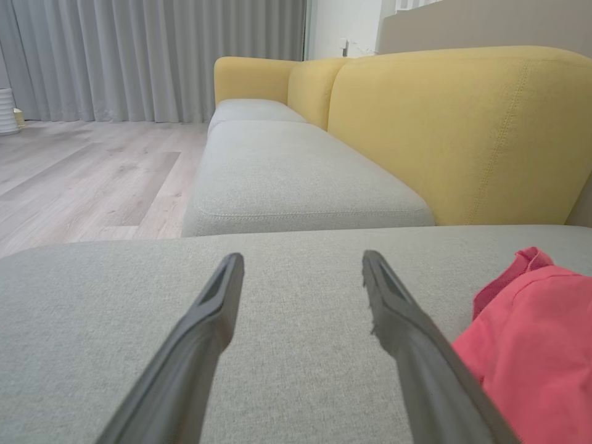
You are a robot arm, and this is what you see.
closest to lens, the spot at pixel column 269, row 41 or the spot at pixel column 382, row 165: the spot at pixel column 382, row 165
the spot at pixel column 185, row 395 camera distance: 0.06 m
closer one (the spot at pixel column 76, row 237, the spot at pixel column 46, row 21): the spot at pixel column 76, row 237
the spot at pixel column 173, row 29 depth: 3.16 m
depth reading for the spot at pixel column 353, row 104: 1.26 m
